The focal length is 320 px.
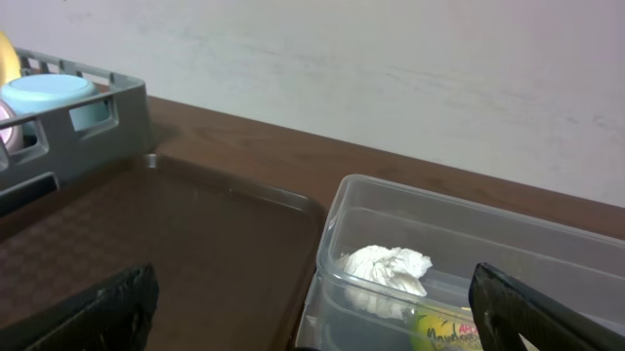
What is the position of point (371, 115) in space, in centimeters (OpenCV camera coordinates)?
(11.5, -10.9, 58.8)

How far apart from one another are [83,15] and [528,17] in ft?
2.669

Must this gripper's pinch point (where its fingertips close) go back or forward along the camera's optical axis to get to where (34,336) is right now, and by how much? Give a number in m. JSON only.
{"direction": "back", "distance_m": 0.036}

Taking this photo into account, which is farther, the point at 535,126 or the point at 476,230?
the point at 535,126

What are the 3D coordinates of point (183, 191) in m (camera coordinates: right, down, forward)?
(-0.163, 0.023, 0.407)

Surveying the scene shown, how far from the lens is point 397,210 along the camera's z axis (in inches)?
11.84

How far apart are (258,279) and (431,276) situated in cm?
18.0

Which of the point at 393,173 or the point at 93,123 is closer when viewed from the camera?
the point at 93,123

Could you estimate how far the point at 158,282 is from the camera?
28.5 cm

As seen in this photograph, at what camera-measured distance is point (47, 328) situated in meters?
0.061

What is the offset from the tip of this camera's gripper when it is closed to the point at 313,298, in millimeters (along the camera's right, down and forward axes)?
(4, 76, 185)

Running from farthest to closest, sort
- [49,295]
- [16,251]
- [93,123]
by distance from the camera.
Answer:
[93,123] → [16,251] → [49,295]

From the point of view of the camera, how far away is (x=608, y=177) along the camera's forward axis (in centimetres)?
53.7

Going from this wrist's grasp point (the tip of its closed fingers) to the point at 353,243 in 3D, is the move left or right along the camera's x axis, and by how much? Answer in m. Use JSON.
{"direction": "right", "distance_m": 0.046}

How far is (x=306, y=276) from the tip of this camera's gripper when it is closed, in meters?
0.230

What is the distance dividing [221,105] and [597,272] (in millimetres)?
620

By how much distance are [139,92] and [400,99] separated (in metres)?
0.419

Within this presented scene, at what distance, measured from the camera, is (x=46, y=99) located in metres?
0.372

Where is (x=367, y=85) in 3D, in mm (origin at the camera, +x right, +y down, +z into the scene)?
(104, -158, 565)

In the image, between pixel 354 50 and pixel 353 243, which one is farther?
pixel 354 50

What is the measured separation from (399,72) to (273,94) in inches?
9.30

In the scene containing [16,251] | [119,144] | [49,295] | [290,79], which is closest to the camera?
[49,295]

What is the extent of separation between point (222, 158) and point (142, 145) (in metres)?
0.117

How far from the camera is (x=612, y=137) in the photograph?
0.508m

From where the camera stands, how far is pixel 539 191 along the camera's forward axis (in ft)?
1.804

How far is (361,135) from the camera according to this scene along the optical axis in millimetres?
608

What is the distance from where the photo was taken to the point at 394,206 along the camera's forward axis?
0.300m
